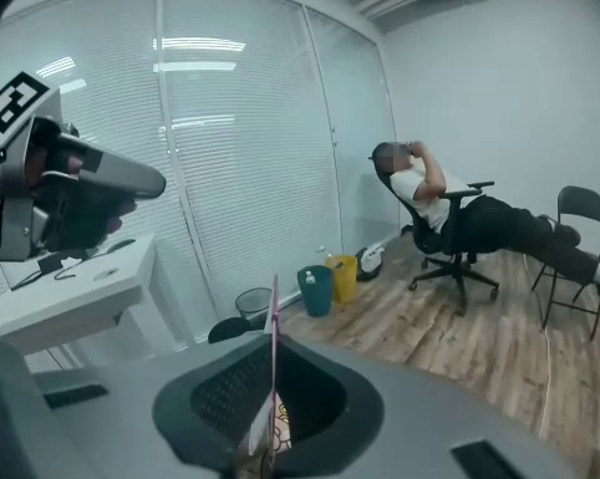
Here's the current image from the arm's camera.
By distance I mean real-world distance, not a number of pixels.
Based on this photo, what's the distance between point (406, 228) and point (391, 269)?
I'd say 98.1 cm.
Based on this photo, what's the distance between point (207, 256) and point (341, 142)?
I'd say 122.8 cm.
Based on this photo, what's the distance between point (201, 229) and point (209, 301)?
I'd say 40.9 cm.
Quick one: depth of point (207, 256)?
Its depth is about 89.4 cm.
